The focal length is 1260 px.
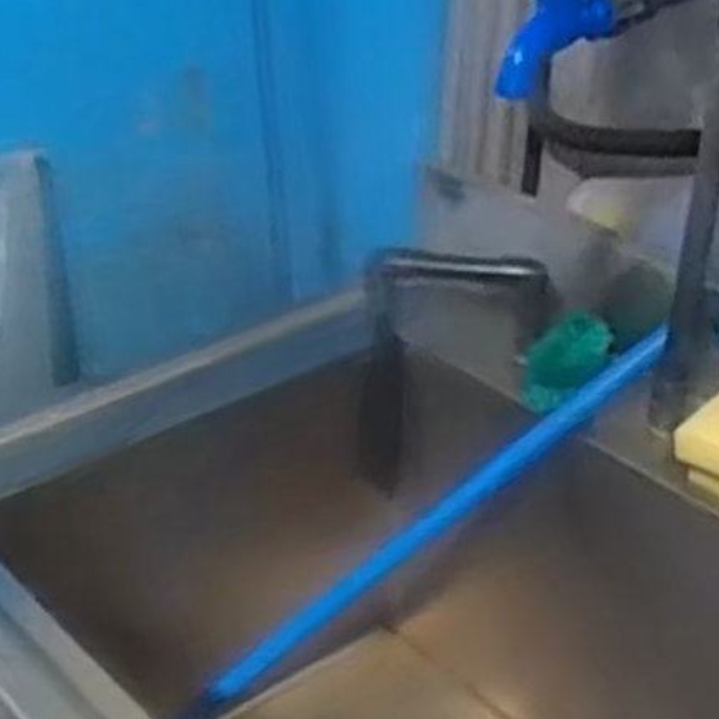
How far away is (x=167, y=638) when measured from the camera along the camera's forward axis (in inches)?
46.60

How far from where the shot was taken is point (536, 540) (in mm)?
1094

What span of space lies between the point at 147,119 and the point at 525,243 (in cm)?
37.3

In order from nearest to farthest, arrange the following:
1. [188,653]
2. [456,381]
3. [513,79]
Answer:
[513,79] < [456,381] < [188,653]

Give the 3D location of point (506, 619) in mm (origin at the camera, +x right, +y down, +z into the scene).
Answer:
(135, 240, 1143)

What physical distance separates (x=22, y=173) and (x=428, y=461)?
0.441 metres

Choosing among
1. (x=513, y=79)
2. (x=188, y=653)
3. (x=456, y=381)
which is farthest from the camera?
(x=188, y=653)

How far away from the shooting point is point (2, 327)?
1096 mm

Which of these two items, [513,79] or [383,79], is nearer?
[513,79]

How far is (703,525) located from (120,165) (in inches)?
24.48

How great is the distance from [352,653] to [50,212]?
543 millimetres

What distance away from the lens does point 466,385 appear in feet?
3.474

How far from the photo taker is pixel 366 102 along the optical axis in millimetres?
1237

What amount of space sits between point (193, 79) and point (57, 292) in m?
0.238

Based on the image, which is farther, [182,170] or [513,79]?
[182,170]

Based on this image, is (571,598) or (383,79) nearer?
(571,598)

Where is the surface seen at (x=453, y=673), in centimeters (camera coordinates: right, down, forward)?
(9.6, 31.9, 125.8)

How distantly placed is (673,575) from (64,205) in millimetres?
644

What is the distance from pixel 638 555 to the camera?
1017 millimetres

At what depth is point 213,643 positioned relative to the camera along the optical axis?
1195 mm

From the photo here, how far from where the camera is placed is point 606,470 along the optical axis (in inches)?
40.06

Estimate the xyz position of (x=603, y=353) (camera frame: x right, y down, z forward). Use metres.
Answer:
(0.200, -0.004, 1.044)

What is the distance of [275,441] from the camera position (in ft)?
3.909
